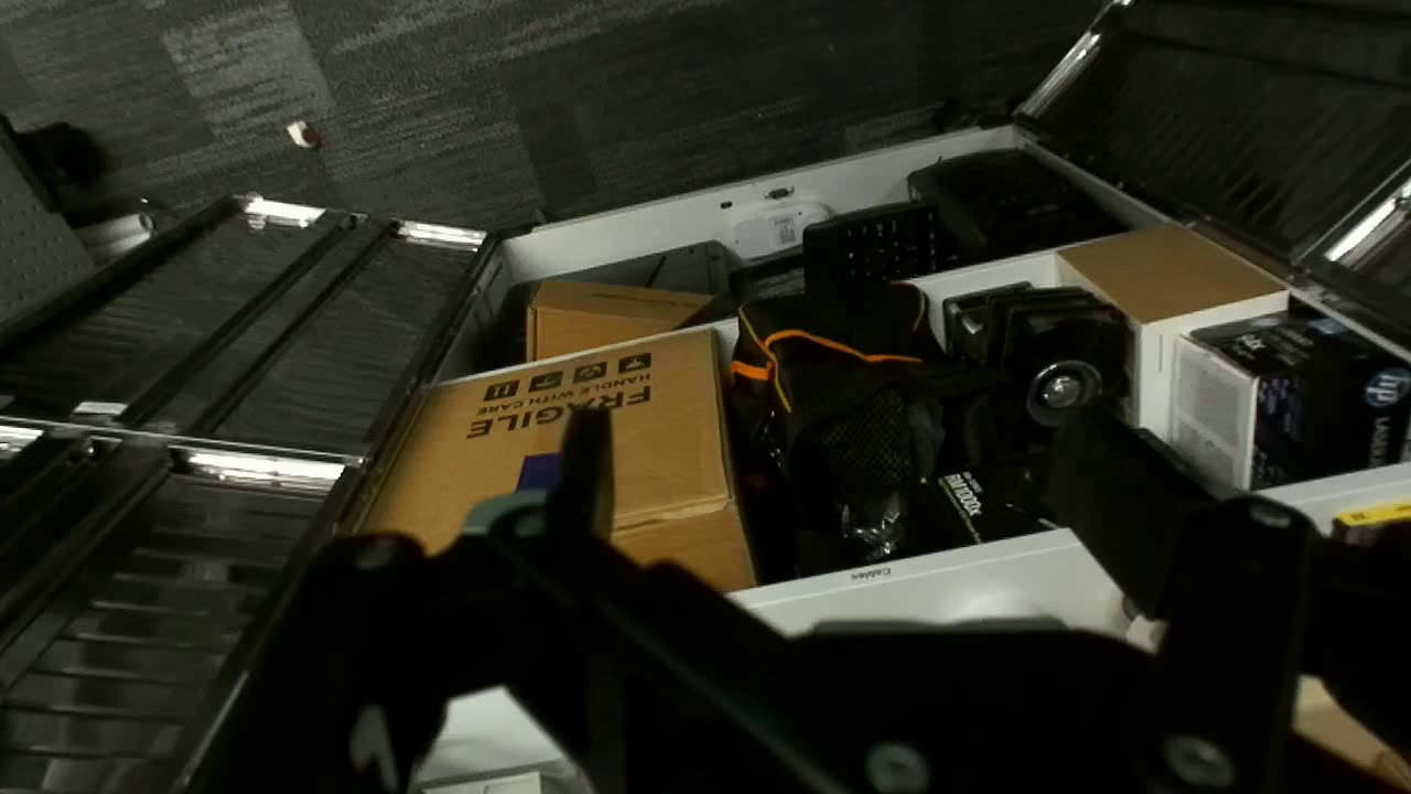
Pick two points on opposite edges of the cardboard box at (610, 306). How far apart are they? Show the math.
Physical size: about 19.5 cm
Endpoints: (526, 324), (681, 292)
Size in the image = sqrt((681 - 526)^2 + (324 - 292)^2) = 158 px
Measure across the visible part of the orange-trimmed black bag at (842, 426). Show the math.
Physical size: about 24.0 cm
Endpoints: (746, 445), (1011, 394)
Size in the image = sqrt((1011 - 746)^2 + (445 - 394)^2) = 270 px
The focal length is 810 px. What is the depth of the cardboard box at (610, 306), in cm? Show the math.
Depth = focal length * physical size / size in the image = 810 * 19.5 / 158 = 100.0 cm
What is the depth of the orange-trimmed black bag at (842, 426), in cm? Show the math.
Depth = focal length * physical size / size in the image = 810 * 24.0 / 270 = 72.0 cm
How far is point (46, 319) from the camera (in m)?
0.810
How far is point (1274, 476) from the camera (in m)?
0.662
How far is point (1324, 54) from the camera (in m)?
0.742
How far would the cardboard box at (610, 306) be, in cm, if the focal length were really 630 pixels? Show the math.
Depth = focal length * physical size / size in the image = 630 * 19.5 / 158 = 77.8 cm
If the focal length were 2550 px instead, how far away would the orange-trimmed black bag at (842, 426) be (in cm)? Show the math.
Depth = focal length * physical size / size in the image = 2550 * 24.0 / 270 = 226.7 cm
